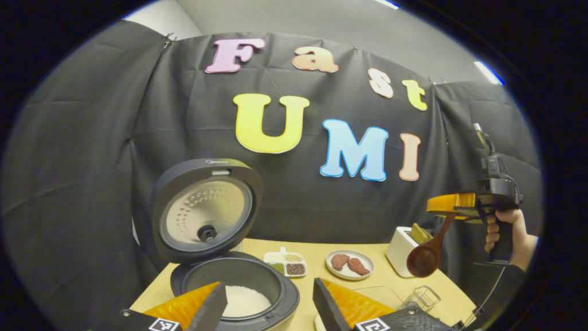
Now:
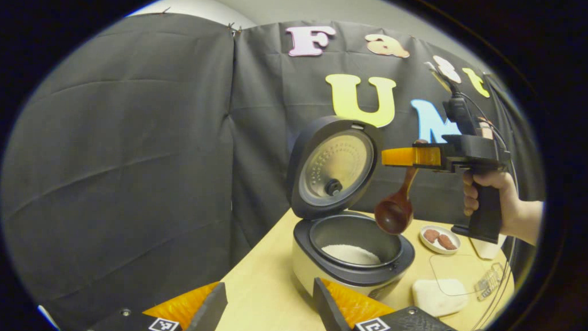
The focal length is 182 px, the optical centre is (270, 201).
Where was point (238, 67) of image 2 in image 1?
[152, 86]
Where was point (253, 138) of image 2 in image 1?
[151, 165]
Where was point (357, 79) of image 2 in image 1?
[267, 99]
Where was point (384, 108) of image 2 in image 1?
[290, 131]
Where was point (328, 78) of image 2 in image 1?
[236, 98]
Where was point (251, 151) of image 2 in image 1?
[149, 179]
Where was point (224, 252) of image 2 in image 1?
[133, 284]
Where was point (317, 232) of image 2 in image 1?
[183, 280]
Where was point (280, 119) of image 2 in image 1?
[178, 146]
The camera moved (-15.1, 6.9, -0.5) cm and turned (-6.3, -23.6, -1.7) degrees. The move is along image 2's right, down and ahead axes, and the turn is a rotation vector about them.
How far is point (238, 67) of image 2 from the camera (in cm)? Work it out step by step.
Same point in image 1: (152, 86)
Lens distortion: too large to triangulate
Estimated depth ≈ 76.0 cm
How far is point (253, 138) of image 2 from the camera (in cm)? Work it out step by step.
Same point in image 1: (151, 165)
Lens distortion: too large to triangulate
Estimated depth ≈ 92.9 cm
